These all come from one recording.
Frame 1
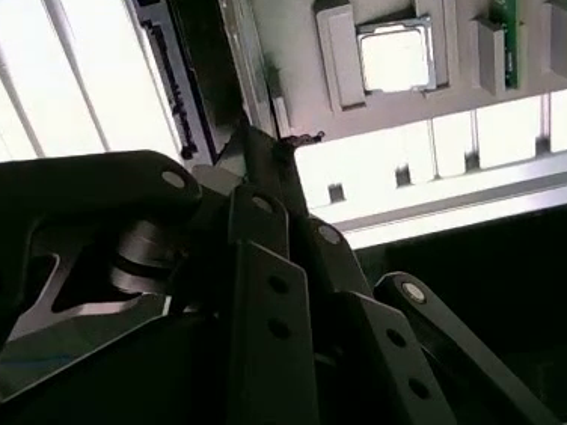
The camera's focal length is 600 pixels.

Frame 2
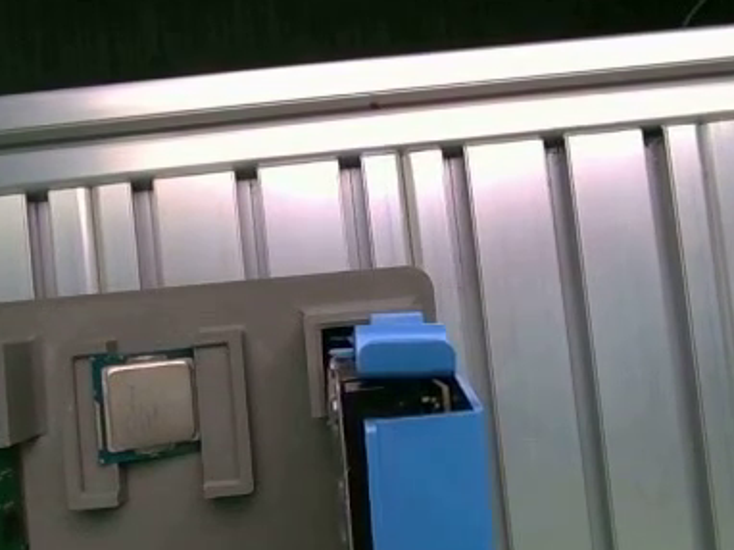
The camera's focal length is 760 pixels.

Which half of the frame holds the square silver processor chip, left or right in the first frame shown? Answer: right
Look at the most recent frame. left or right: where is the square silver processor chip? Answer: left
